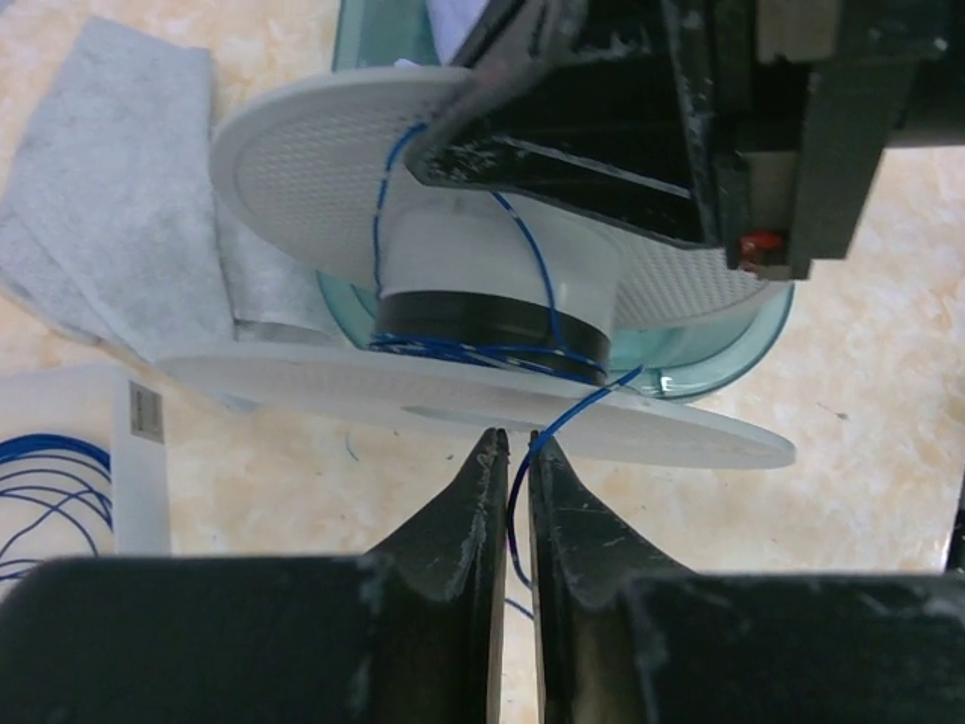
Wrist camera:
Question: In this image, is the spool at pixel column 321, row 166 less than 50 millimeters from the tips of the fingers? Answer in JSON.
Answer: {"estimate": false}

